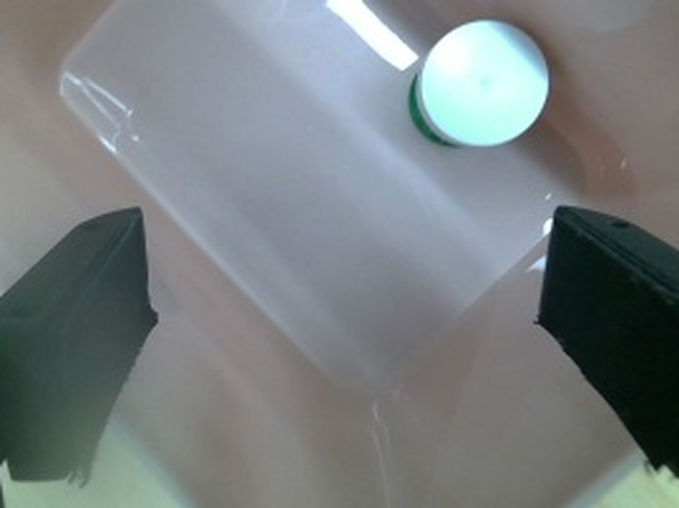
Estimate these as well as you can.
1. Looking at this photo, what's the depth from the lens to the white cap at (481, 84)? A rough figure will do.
18 centimetres.
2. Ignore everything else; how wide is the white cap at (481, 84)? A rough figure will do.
4 centimetres.
